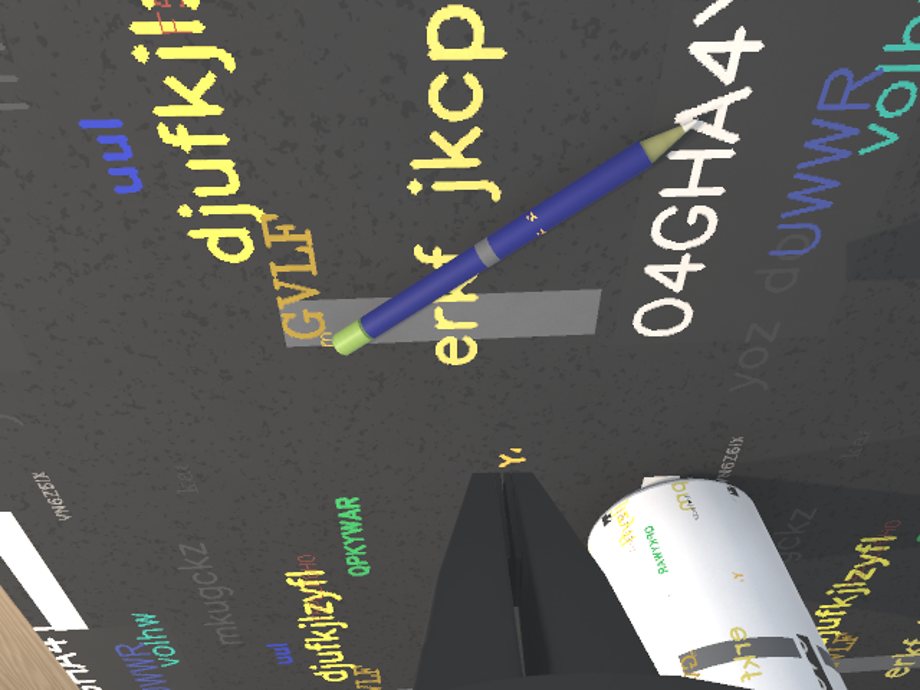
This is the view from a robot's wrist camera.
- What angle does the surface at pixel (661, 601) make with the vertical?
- 0 degrees
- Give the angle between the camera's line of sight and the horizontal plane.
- 51 degrees
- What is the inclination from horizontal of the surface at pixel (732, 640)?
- 90 degrees
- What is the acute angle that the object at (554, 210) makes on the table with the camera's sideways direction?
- 35 degrees
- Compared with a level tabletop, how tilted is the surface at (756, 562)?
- 90 degrees
